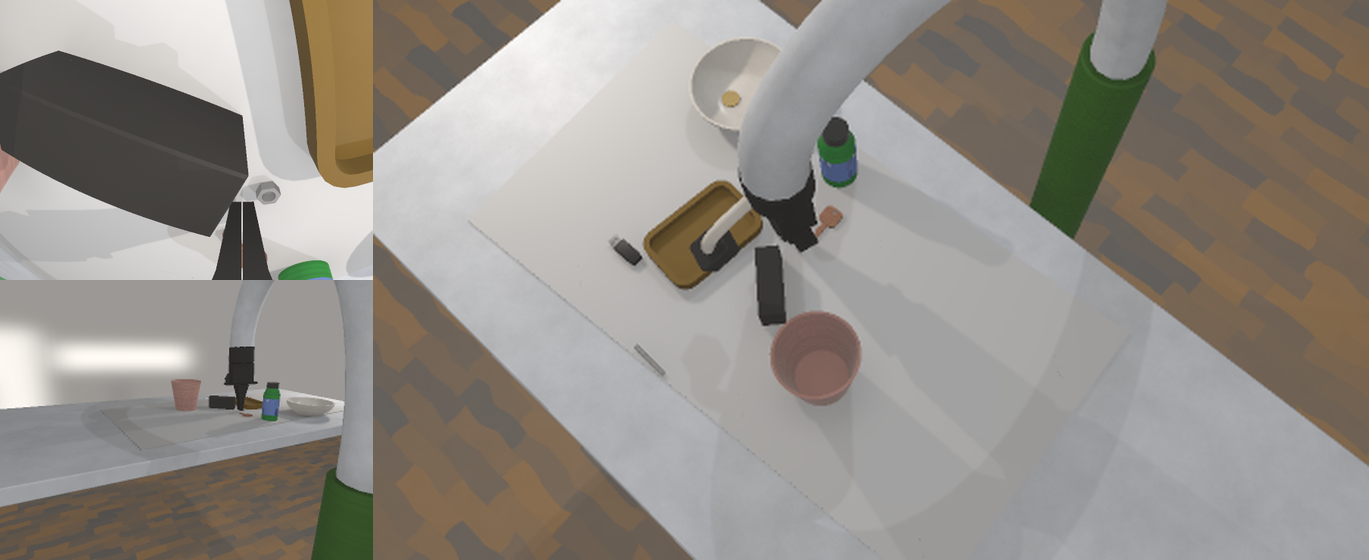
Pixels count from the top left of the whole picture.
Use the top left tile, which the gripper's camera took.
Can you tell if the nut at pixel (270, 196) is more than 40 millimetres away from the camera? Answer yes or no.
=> Yes.
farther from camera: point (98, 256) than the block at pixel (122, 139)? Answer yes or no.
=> Yes.
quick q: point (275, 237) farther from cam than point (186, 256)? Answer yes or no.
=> No.
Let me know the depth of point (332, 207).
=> 94 millimetres.
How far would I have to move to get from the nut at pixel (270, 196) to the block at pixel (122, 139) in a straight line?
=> 73 millimetres.
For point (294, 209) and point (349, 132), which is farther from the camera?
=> Point (294, 209).
